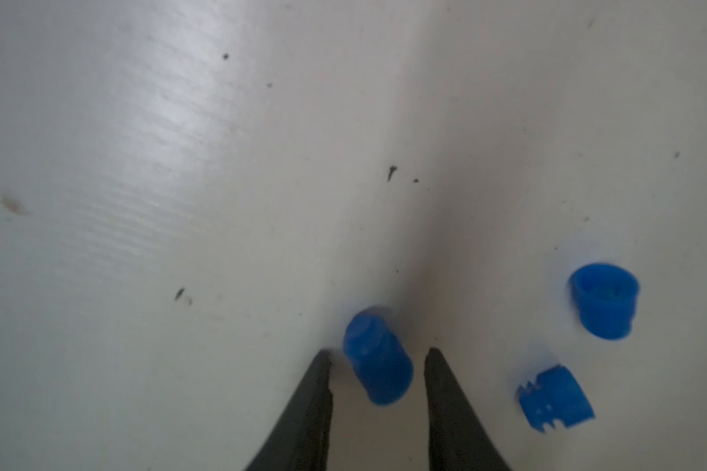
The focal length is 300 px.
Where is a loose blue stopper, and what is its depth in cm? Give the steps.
Pixel: (379, 357)
Opposite edges: (353, 370), (401, 343)
Apparent size = √((401 − 353)² + (370 − 343)²) = 55 px
Actual size ≈ 1.6 cm
Depth = focal length × actual size / apparent size = 300 × 1.6 / 55 = 8.7 cm
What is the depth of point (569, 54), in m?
0.081
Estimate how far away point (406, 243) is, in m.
0.090
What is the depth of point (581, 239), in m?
0.099
